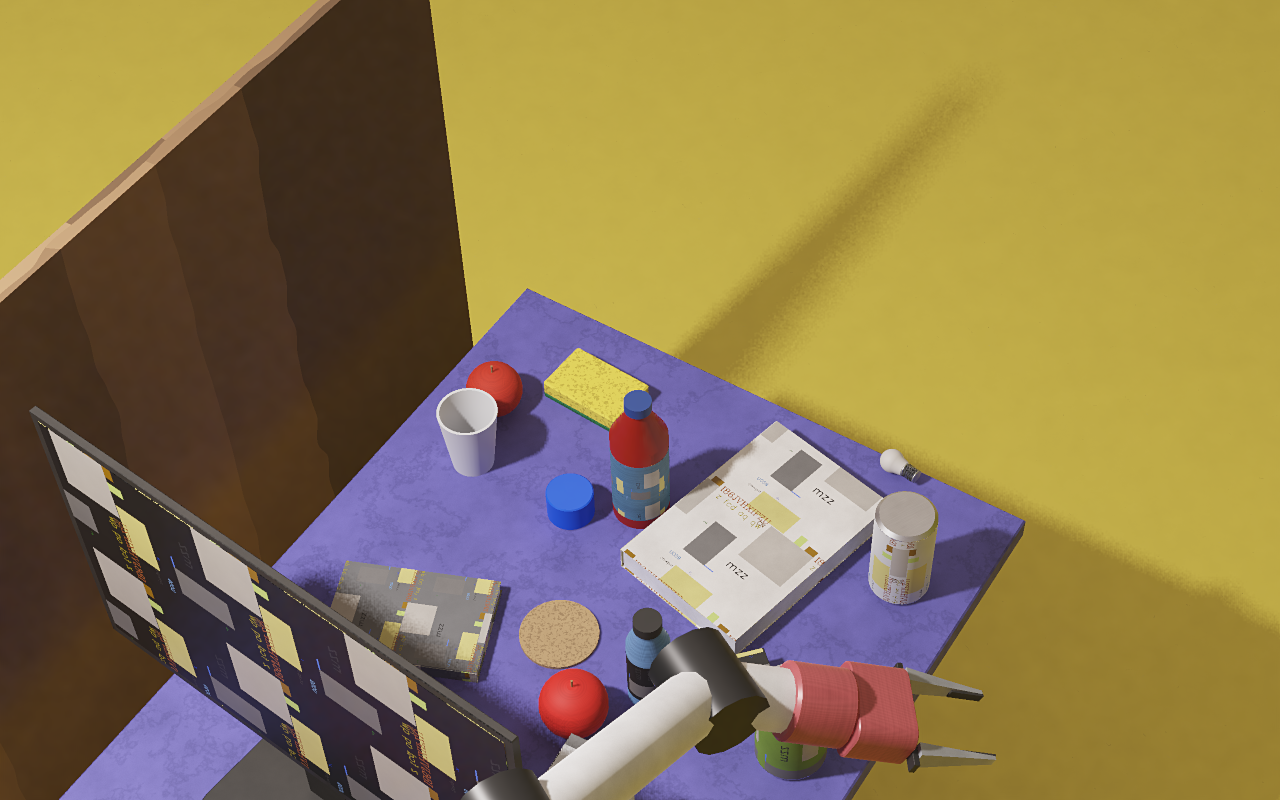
Checking the point at [34, 110] against the can at [903, 547], the one with less depth is the can at [903, 547].
Checking the point at [1052, 598] against the cup at [469, 429], the one with less depth is the cup at [469, 429].
Checking the point at [1146, 576] against the bottle at [639, 462], the one with less depth is the bottle at [639, 462].
Checking the point at [570, 757] against the book at [754, 536], the one with less depth is the point at [570, 757].
